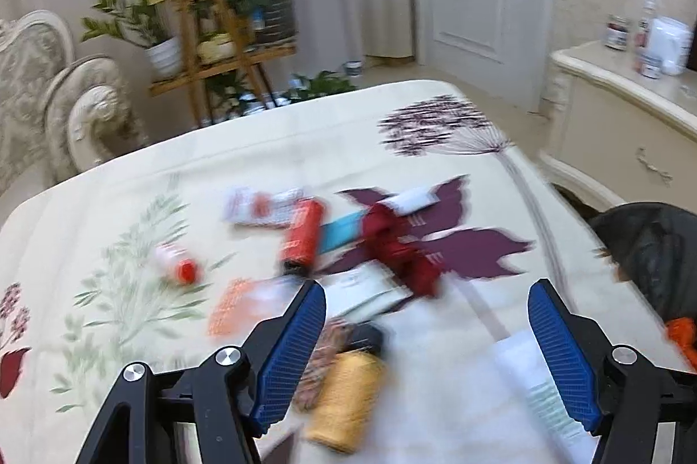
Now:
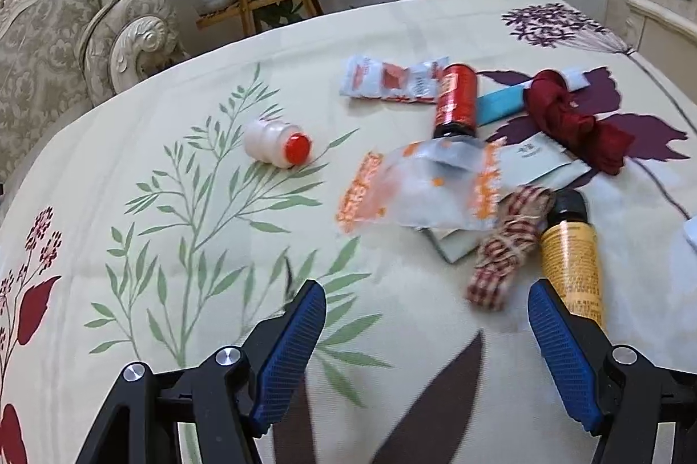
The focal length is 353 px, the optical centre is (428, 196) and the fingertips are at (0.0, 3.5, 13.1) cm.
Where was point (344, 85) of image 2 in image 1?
[225, 213]
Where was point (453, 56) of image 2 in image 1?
[319, 179]
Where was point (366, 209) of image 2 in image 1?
[224, 329]
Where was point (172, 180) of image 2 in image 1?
[107, 282]
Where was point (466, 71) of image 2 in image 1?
[312, 206]
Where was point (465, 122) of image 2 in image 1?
[301, 258]
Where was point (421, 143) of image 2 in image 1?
[260, 281]
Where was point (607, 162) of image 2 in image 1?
[421, 289]
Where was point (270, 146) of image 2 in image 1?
[169, 268]
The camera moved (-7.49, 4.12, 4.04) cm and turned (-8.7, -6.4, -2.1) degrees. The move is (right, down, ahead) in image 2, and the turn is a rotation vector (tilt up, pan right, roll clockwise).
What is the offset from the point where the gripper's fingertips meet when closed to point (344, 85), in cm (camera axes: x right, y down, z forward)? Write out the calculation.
In image 1: (225, 213)
Lens distortion: too large to triangulate
Depth by eye ≈ 21.3 cm
Right of the camera ≈ -5.4 cm
Down from the camera ≈ -7.1 cm
From the fingertips = (right, down, depth) - fingertips = (-5.4, -7.1, 21.3) - (0.0, 3.5, 13.1) = (-5.4, -10.6, 8.2) cm
Is that point where the fingertips would close? no
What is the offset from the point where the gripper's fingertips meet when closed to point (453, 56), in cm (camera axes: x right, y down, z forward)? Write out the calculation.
In image 1: (319, 179)
Lens distortion: small
Without the rotation = (319, 179) rotated by (8.7, 6.4, 2.1) degrees = (361, 122)
Parallax in x = 361 - 453 = -92 px
Pixels from centre = 361 - 428 = -67 px
Depth = (focal length · move right - pixels from centre · move ahead) / parallax = (353 · (-7.49) - (-67) · 4.04) / (-92) = (-2643.97 - (-270.68)) / (-92) = -2373.29 / (-92) = 25.8 cm
Right of the camera ≈ 1.9 cm
Down from the camera ≈ -10.9 cm
From the fingertips = (right, down, depth) - fingertips = (1.9, -10.9, 25.8) - (0.0, 3.5, 13.1) = (1.9, -14.4, 12.7) cm
Is that point where the fingertips would close? no
